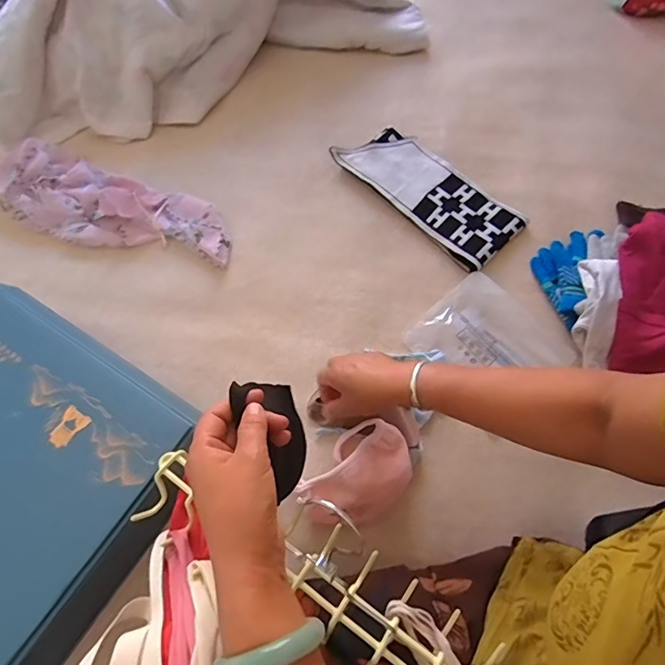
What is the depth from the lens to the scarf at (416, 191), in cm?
72.9
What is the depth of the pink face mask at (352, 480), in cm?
53.4
